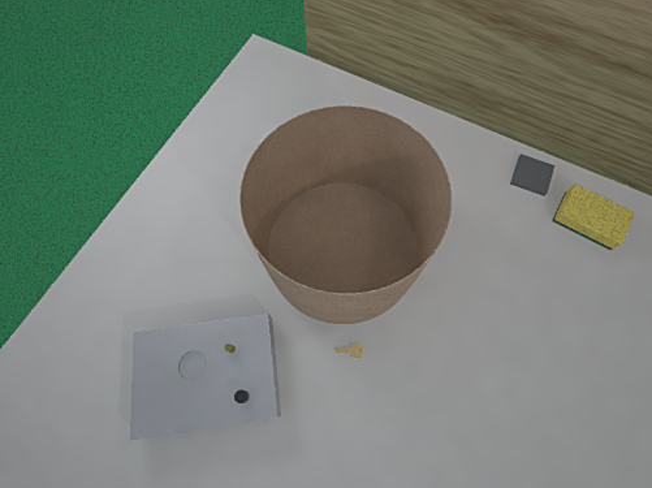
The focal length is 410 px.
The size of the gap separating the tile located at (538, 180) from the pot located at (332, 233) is 0.178m.
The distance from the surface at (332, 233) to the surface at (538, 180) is 0.337m.
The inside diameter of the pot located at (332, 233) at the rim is 0.228m.
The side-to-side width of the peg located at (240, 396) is 0.015m.
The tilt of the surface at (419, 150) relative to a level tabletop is 90 deg.
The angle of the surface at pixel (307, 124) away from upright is 0 deg.
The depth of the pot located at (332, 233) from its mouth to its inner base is 0.176m.
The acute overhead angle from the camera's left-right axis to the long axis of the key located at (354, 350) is 5 deg.
